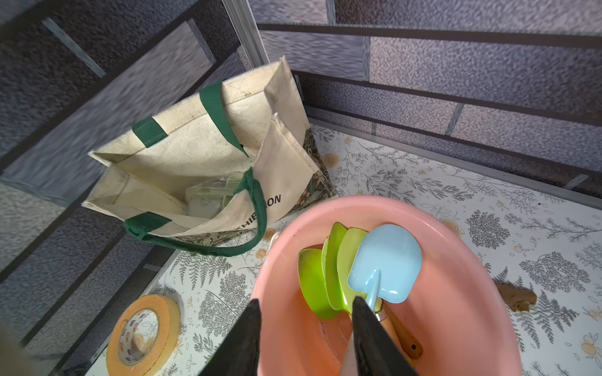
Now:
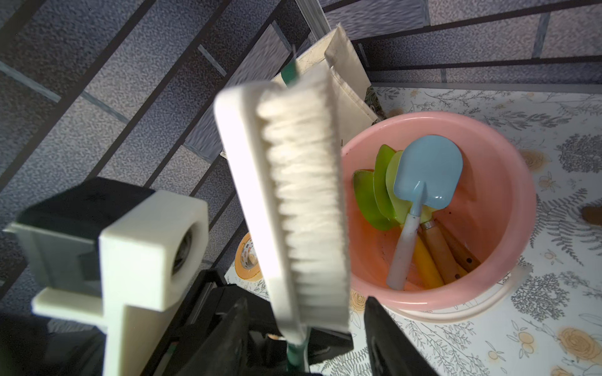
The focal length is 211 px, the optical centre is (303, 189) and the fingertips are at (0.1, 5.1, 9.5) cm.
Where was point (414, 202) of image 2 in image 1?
[368, 295]
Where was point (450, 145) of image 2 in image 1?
[410, 238]
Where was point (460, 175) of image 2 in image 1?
[419, 272]
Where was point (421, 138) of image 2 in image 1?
[381, 226]
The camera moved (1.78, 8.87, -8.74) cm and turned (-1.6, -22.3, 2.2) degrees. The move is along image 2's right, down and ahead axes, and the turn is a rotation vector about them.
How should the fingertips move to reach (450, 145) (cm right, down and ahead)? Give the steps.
Match in image 1: (410, 238)
Lens distortion: small
With the camera's turn undone = (410, 238) rotated by (1.6, 22.3, -2.2) degrees = (549, 241)
Shift in x = 549 - 450 = 99 px
Pixels from centre = 549 - 303 = 246 px
Depth = (focal length * move right - pixels from centre * move ahead) / shift = (211 * 1.78 - 246 * (-8.74)) / 99 = (375.58 - (-2150.04)) / 99 = 2525.62 / 99 = 25.5 cm
Right of the camera ~ 17.7 cm
Down from the camera ~ -5.0 cm
Offset = (right, down, depth) - fingertips = (17.7, -5.0, 25.5) - (0.1, 5.1, 9.5) = (17.6, -10.1, 16.0) cm
If I closed now, would that point be between the fingertips? no
